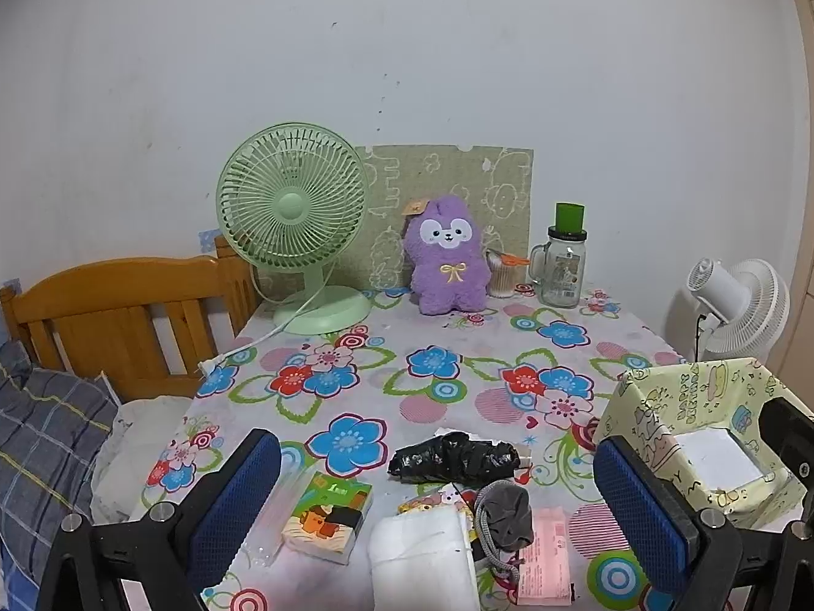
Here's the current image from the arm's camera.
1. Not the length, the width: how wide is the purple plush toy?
12 centimetres
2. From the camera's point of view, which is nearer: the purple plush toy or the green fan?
the green fan
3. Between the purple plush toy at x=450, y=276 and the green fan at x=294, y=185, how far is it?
30 centimetres
